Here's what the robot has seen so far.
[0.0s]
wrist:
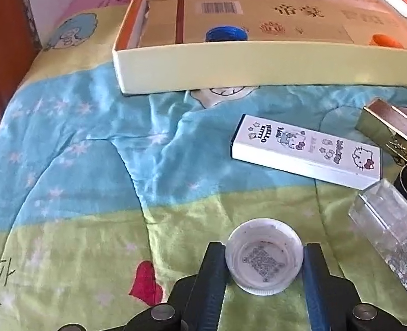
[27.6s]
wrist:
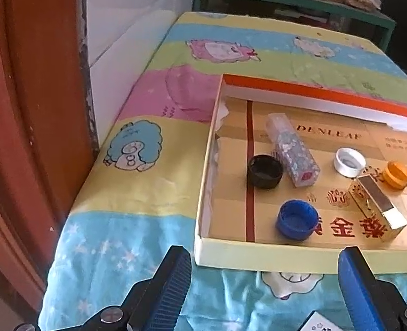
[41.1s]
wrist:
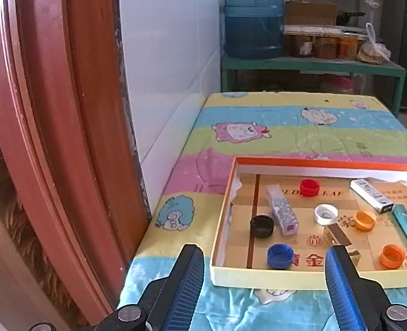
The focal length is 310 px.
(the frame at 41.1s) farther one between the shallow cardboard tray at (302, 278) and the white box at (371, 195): the white box
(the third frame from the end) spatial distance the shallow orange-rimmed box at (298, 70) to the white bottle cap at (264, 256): 12.5 centimeters
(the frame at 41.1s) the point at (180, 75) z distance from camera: 60.1 centimeters
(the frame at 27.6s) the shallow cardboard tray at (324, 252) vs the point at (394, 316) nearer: the point at (394, 316)
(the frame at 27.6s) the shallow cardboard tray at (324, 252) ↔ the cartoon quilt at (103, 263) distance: 14.5 centimeters
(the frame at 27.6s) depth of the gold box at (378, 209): 22.3 centimeters
